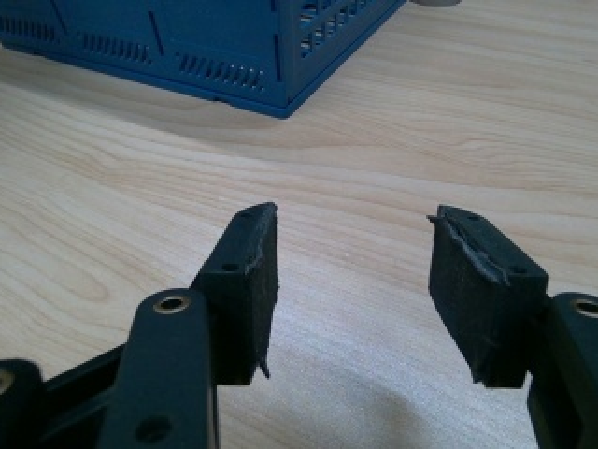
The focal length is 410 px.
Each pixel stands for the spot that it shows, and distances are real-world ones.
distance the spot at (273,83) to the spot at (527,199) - 14.2 centimeters.
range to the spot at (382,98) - 24.7 centimeters.
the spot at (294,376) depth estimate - 13.0 centimeters.
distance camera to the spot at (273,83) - 22.2 centimeters.
